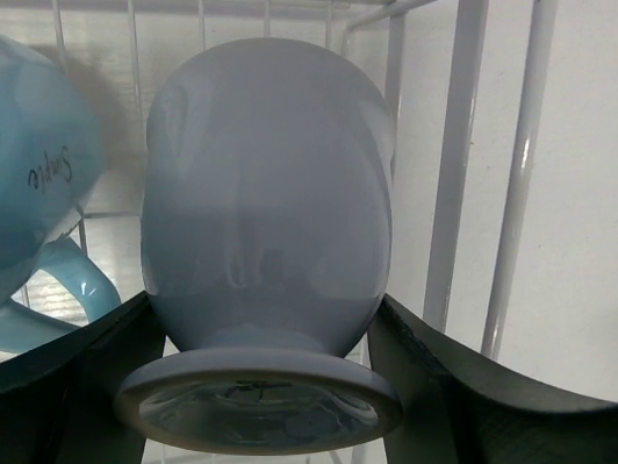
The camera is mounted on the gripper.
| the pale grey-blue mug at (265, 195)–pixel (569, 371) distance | 0.356 metres |
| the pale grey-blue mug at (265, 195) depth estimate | 0.099 metres |
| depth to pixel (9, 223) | 0.091 metres |
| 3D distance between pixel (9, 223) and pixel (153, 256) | 0.030 metres |
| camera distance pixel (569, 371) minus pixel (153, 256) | 0.254 metres |
